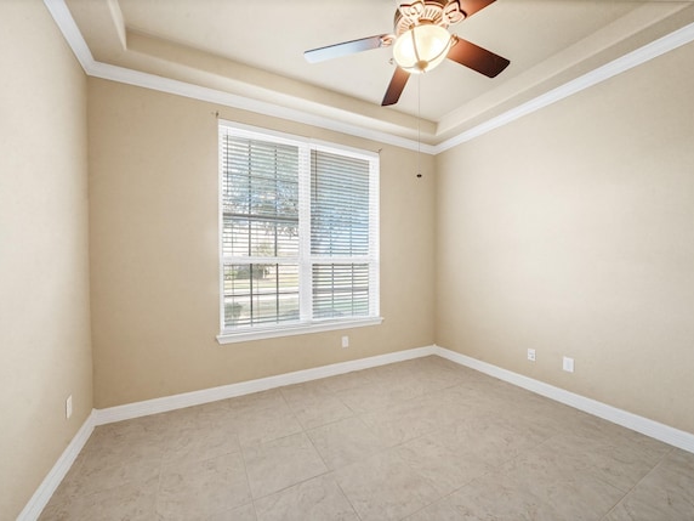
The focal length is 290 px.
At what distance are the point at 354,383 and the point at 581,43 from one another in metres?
3.57

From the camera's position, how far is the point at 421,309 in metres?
3.96

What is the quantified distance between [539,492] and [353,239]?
2626 millimetres

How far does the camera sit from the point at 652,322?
85.9 inches

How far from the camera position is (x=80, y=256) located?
210 centimetres

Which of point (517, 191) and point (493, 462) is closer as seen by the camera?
point (493, 462)

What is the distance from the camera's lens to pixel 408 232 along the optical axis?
3.83 meters

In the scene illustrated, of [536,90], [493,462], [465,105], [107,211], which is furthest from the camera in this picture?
[465,105]

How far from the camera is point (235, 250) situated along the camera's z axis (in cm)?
282

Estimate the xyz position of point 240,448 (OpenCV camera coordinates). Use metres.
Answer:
(-0.74, 1.31, 2.01)

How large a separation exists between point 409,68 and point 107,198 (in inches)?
96.0

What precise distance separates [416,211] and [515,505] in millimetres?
3043

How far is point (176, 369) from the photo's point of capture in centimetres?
252

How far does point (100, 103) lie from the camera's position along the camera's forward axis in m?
2.24

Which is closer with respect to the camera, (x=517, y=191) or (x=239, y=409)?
(x=239, y=409)

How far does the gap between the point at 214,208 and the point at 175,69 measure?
44.2 inches

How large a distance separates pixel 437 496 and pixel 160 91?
3.55 meters

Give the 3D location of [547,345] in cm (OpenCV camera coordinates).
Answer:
(193, 81, 280)

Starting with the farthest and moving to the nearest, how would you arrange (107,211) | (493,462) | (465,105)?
(465,105)
(107,211)
(493,462)

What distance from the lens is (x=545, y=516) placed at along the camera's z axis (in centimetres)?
149

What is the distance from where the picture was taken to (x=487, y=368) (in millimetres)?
3339

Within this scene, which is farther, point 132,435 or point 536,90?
point 536,90

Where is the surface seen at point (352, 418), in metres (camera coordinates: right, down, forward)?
(0.04, 1.31, 2.41)
